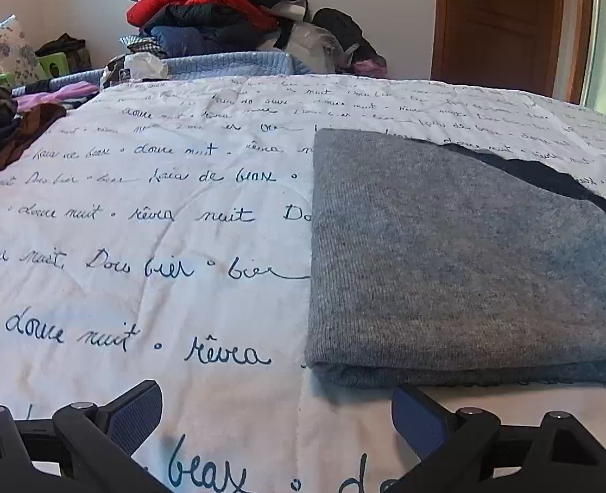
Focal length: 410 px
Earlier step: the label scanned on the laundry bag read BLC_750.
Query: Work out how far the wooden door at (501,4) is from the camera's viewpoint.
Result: About 81 inches
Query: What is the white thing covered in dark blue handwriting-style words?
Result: It is a bed cover printed with cursive writing.
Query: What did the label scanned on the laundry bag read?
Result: The label on the laundry bag read BLC_750.
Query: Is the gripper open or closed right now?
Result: The gripper is open, with its two jaws well apart.
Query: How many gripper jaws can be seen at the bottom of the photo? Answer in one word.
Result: Two
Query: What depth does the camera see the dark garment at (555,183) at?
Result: About 11 inches
